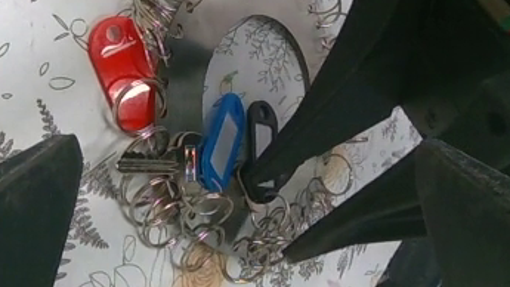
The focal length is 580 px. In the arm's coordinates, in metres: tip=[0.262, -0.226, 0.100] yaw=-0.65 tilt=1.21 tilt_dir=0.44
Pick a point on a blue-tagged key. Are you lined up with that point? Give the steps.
Blue-tagged key: pixel (222, 144)
Spot straight below the gripper: (63, 145)
Gap right in the picture ≈ 0.070 m
Gap up in the picture ≈ 0.000 m
Picture right, in the arm's axes = (cos(yaw), sin(yaw)) = (cos(-0.65), sin(-0.65)) = (0.796, -0.605)
Picture up, in the arm's axes = (-sin(yaw), cos(yaw)) = (0.605, 0.796)
Move = gap right × picture right + gap up × picture up = 0.070 × (0.796, -0.605) + 0.000 × (0.605, 0.796) = (0.056, -0.042) m
Target = tip + move = (0.262, -0.226) + (0.056, -0.042) = (0.318, -0.268) m
Length of the move = √(0.056² + (-0.042)²) = 0.070 m
Lined up (within 0.02 m)? 0.070 ≥ 0.02, so no
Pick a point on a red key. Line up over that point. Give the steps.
Red key: pixel (117, 48)
Spot straight below the gripper: (63, 145)
Gap right in the picture ≈ 0.017 m
Gap up in the picture ≈ 0.036 m
Picture right, in the arm's axes = (cos(yaw), sin(yaw)) = (cos(-0.65), sin(-0.65)) = (0.796, -0.605)
Picture up, in the arm's axes = (-sin(yaw), cos(yaw)) = (0.605, 0.796)
Move = gap right × picture right + gap up × picture up = 0.017 × (0.796, -0.605) + 0.036 × (0.605, 0.796) = (0.035, 0.018) m
Target = tip + move = (0.262, -0.226) + (0.035, 0.018) = (0.297, -0.208) m
Length of the move = √(0.035² + 0.018²) = 0.039 m
Lined up before the move (within 0.02 m)? 0.039 ≥ 0.02, so no
